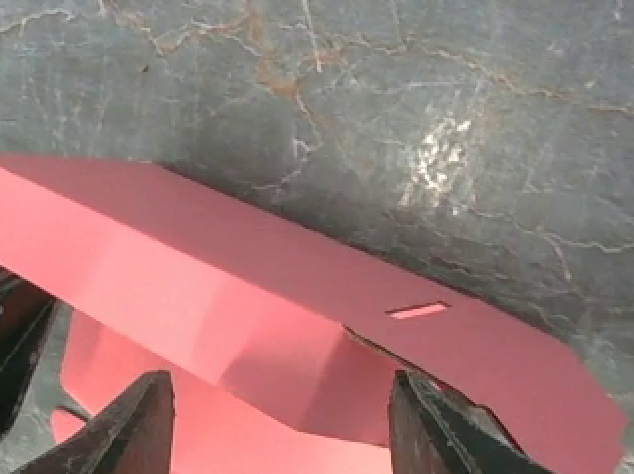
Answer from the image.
estimated 3D distance, pixel (x=531, y=56) to pixel (x=2, y=216) - 0.146 m
pixel (x=212, y=253) depth value - 0.178 m
Euclidean pixel (x=6, y=224)–pixel (x=631, y=263) - 0.163 m
pixel (x=2, y=216) depth value - 0.198 m
pixel (x=304, y=0) camera range - 0.244 m
pixel (x=20, y=329) depth estimate - 0.243 m
pixel (x=631, y=263) camera distance - 0.208 m
